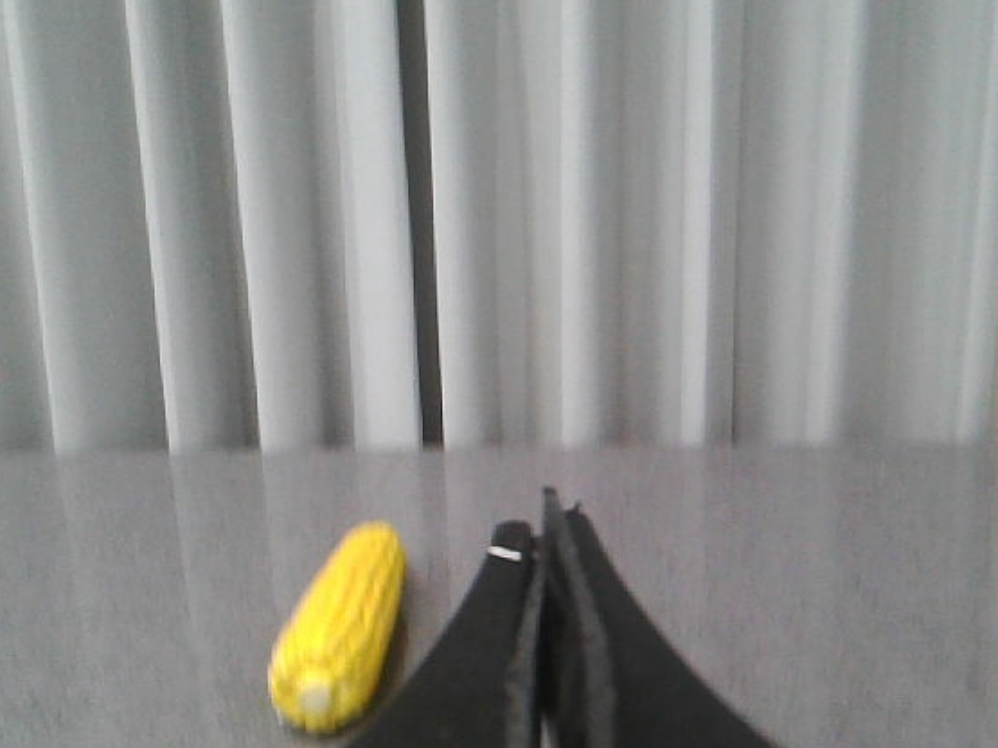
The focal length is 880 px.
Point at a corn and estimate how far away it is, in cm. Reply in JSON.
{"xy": [329, 648], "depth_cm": 40.7}
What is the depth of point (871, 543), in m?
0.596
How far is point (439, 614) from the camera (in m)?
0.519
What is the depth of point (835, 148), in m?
0.762
